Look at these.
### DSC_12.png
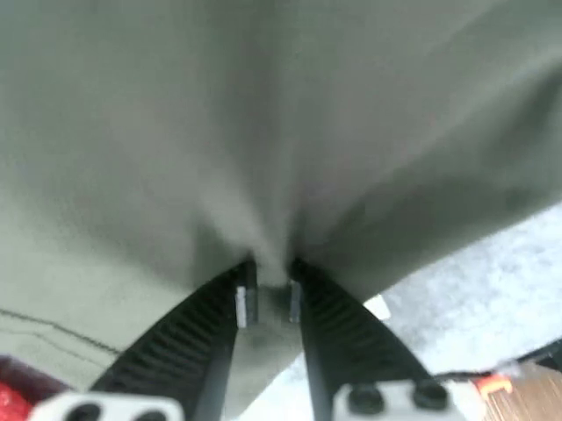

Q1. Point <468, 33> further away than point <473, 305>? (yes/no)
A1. no

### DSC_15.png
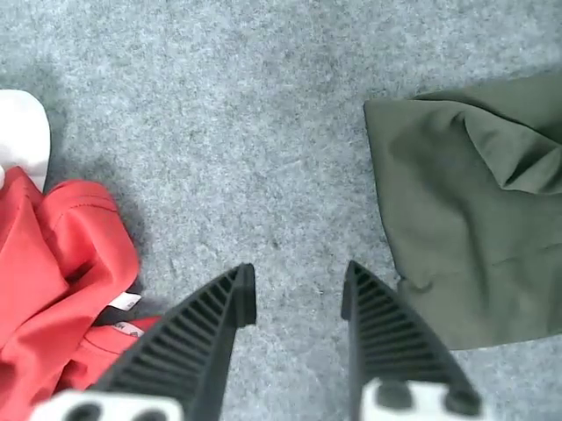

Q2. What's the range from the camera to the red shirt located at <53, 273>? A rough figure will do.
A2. 22cm

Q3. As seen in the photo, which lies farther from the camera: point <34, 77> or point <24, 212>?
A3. point <34, 77>

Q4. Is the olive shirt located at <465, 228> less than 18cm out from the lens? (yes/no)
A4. no

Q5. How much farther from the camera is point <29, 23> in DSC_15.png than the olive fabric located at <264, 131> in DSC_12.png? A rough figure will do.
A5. 17cm

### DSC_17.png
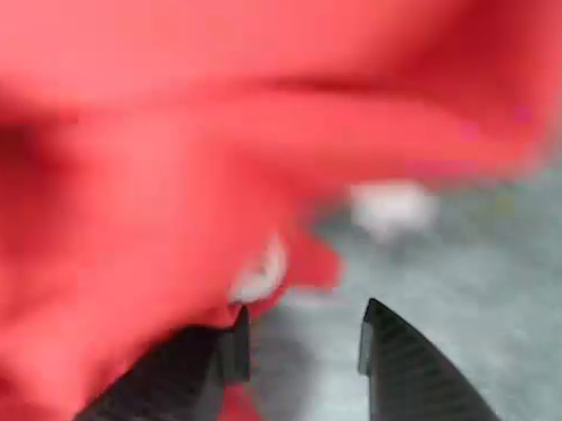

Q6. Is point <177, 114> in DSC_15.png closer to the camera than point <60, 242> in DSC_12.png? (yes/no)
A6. no

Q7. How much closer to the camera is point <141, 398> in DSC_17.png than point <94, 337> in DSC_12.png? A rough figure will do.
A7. 4cm

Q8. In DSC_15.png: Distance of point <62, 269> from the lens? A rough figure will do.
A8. 23cm

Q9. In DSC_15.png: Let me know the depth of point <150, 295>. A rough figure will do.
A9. 27cm

